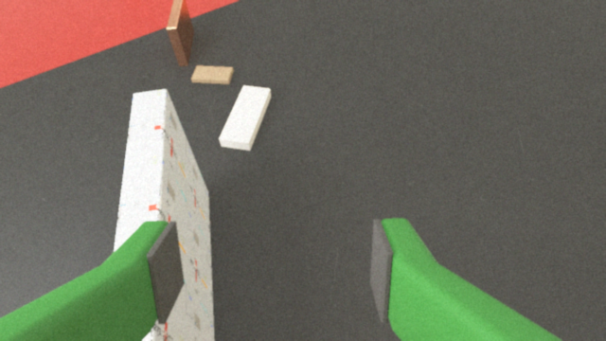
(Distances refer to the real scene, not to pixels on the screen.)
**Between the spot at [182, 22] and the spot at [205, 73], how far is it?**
8.0 cm

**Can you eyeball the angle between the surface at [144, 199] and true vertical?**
90°

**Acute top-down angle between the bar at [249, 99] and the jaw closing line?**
78°

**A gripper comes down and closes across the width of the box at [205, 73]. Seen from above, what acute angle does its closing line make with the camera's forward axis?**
6°

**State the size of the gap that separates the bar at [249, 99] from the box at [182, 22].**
10.5 cm

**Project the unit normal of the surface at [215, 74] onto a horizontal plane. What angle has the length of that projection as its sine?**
1°

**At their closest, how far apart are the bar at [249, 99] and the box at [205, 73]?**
3.0 cm

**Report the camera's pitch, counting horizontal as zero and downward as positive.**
53°

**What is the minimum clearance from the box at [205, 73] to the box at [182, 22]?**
1.7 cm

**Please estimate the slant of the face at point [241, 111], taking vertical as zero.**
90°

